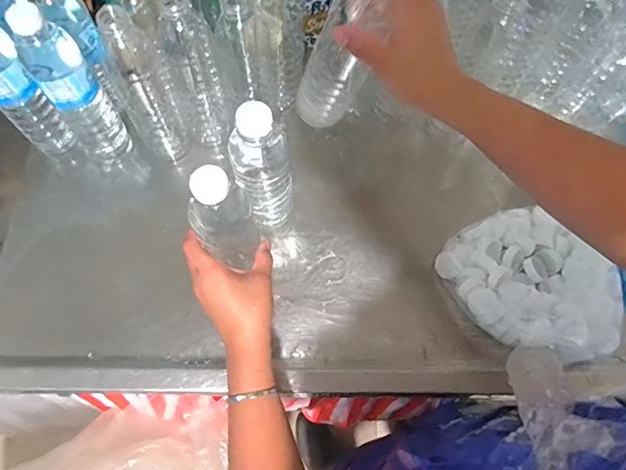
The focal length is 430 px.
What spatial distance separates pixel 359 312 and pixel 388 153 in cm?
26.0

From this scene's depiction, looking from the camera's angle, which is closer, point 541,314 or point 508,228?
point 541,314

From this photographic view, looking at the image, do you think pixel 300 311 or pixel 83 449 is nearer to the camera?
pixel 300 311

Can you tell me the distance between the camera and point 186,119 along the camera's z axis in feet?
1.902

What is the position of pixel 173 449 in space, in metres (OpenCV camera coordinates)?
(-0.249, 0.380, 0.738)

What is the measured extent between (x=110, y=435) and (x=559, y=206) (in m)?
0.836

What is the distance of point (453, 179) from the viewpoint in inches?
25.93

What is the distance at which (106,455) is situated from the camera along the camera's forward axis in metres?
0.787

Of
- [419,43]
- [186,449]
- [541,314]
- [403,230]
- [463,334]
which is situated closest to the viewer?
[419,43]

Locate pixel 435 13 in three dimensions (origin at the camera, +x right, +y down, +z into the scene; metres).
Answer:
(0.104, -0.190, 0.381)

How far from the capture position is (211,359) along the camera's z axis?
487mm

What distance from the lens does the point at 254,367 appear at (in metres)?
0.391

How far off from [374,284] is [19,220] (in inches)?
17.90

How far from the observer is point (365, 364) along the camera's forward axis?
0.490 meters

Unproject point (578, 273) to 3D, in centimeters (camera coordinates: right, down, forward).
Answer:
(30.6, 4.6, 51.0)

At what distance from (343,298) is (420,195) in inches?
8.89

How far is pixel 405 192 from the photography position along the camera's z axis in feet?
2.130

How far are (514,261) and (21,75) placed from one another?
0.613 meters

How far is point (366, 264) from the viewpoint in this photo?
0.540 metres

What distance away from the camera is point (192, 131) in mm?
589

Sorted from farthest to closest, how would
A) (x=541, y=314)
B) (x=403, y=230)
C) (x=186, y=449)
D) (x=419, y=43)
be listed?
(x=186, y=449) > (x=403, y=230) > (x=541, y=314) > (x=419, y=43)

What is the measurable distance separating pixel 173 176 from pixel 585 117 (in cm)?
61.1
